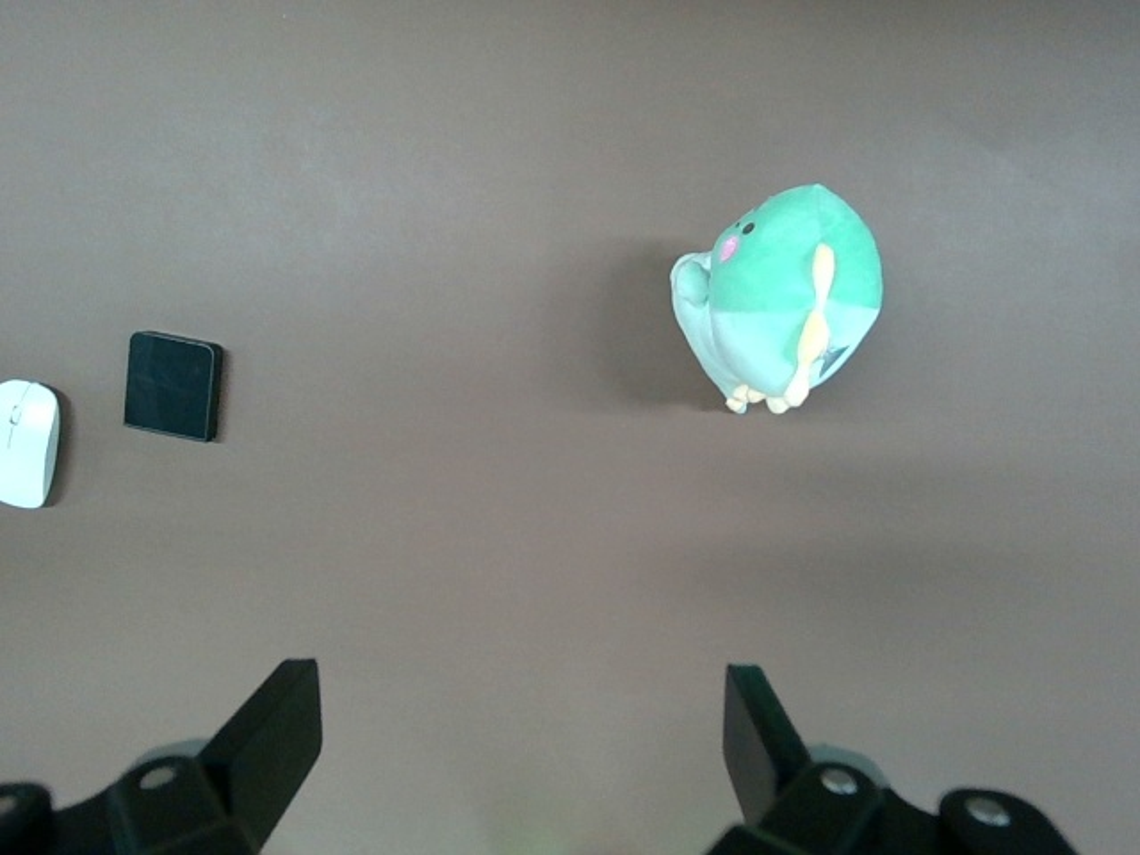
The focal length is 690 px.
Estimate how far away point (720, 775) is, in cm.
62.8
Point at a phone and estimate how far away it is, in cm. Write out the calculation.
Position in the image: (171, 385)
Edge pixels: (169, 433), (177, 337)
Span in the image = √((177 − 169)² + (433 − 337)²) = 96 px
True span ≈ 8.2 cm
Distance from the camera = focal length × true span ÷ span in the image = 690 × 8.2 ÷ 96 = 58.9 cm
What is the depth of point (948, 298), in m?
0.554
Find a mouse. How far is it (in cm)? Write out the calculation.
Position in the image: (27, 444)
Edge pixels: (31, 382), (31, 508)
Span in the image = 508 − 382 = 126 px
True span ≈ 11.2 cm
Distance from the camera = focal length × true span ÷ span in the image = 690 × 11.2 ÷ 126 = 61.3 cm
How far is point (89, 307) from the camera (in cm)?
58.2
